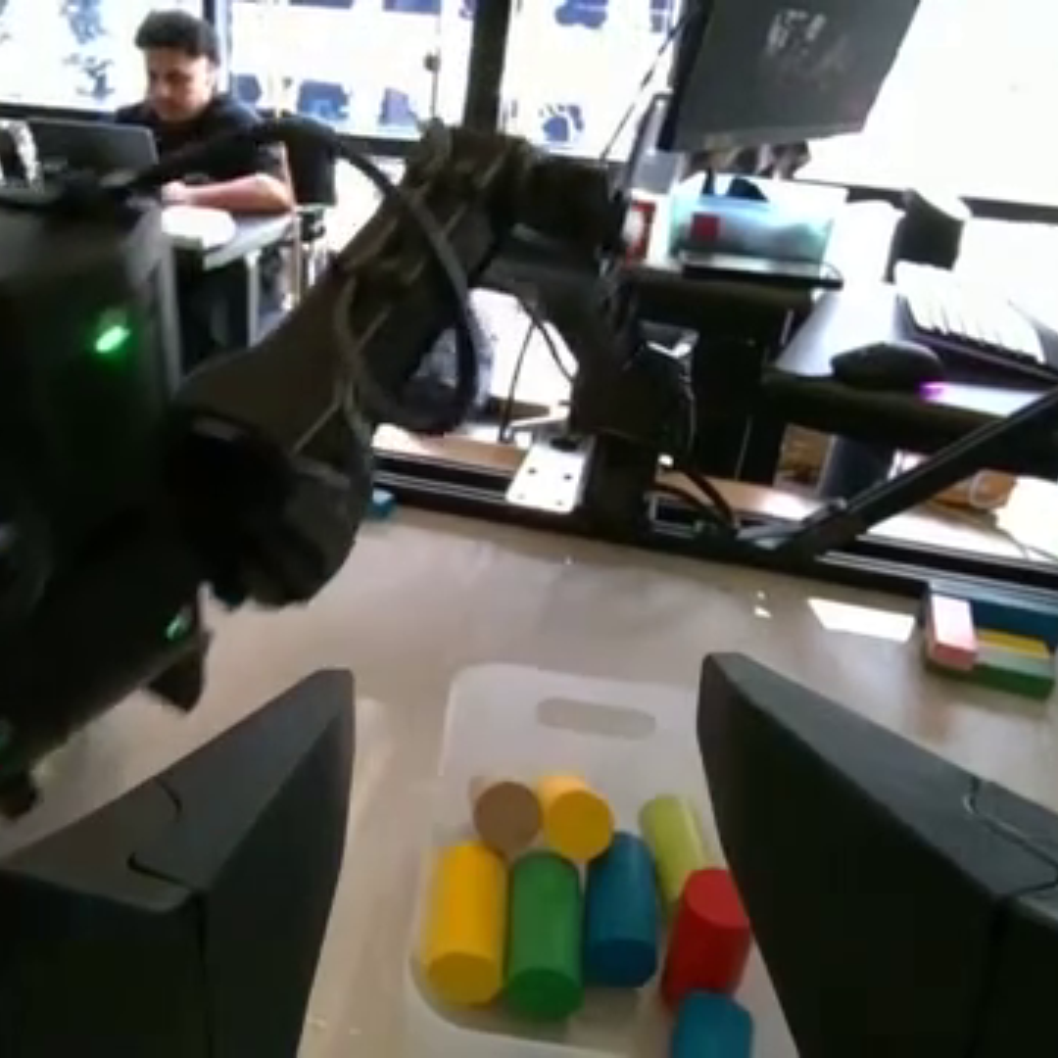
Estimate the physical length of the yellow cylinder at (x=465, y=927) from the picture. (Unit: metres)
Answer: around 0.06 m
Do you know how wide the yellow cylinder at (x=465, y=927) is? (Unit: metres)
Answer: around 0.03 m
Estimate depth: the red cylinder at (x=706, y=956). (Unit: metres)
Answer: around 0.35 m
